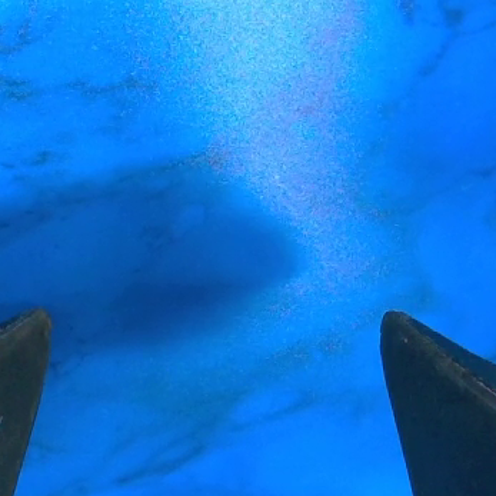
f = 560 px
<question>With 7 cm more along my pointing direction, would I still be short of the blue cover near [213, 132]?</question>
<answer>no</answer>
